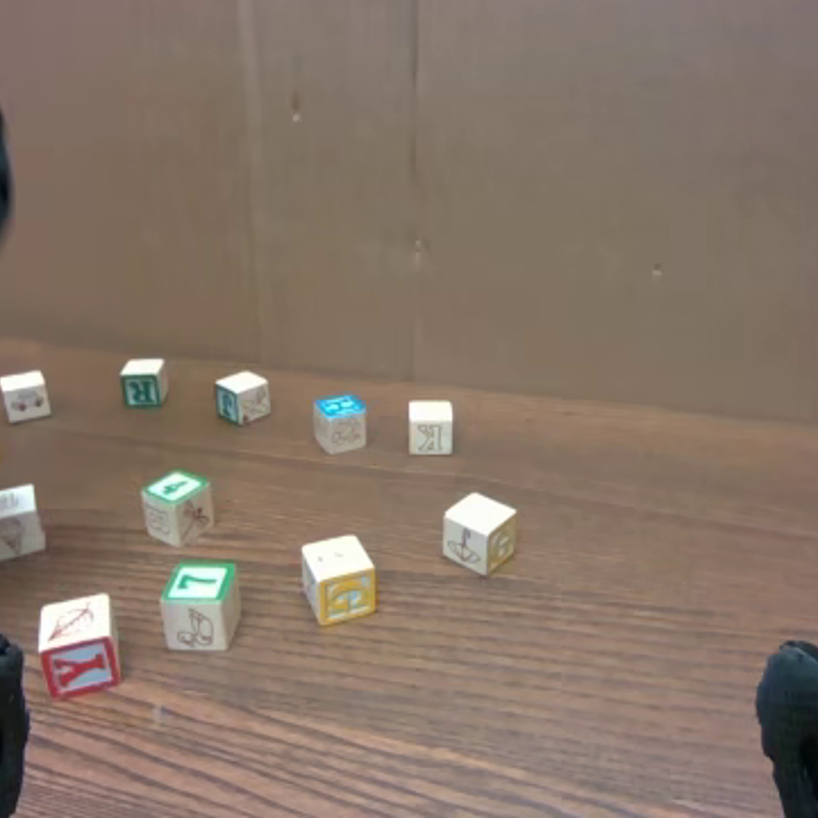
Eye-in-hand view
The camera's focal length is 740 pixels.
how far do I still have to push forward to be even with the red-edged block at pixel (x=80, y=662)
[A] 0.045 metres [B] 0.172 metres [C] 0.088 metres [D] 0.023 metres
B
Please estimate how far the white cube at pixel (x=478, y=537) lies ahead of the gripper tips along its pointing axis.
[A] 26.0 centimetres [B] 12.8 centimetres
A
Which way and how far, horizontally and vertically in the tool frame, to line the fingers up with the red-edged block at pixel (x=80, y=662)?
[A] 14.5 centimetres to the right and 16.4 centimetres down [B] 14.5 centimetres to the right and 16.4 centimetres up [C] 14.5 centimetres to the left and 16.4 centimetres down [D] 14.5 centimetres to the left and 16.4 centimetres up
C
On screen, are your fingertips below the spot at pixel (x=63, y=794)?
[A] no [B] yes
A
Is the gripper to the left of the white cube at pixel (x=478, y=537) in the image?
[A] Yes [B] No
A
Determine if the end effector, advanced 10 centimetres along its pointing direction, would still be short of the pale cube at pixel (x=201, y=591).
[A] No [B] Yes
B
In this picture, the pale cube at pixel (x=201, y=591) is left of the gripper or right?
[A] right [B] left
B
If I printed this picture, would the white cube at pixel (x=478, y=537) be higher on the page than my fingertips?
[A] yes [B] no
A
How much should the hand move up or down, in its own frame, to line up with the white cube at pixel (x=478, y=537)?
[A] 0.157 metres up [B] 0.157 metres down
B
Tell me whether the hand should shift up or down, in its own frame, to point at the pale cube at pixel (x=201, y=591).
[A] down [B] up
A
